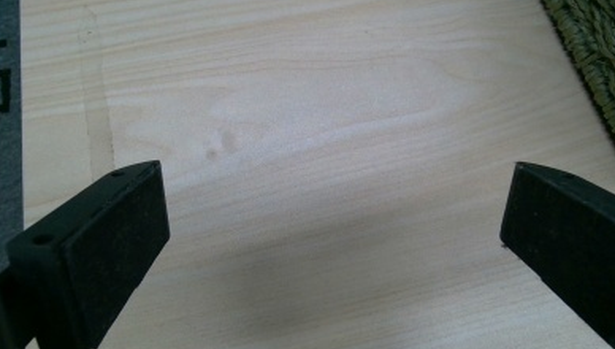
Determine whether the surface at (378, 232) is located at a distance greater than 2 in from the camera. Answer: yes
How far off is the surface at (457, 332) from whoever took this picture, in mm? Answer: around 125 mm
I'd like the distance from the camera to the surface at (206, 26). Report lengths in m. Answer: around 0.159 m
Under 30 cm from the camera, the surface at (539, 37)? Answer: yes
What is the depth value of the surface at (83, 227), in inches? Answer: around 2.5 in
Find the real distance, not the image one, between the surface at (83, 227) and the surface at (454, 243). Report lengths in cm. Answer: around 12.2 cm
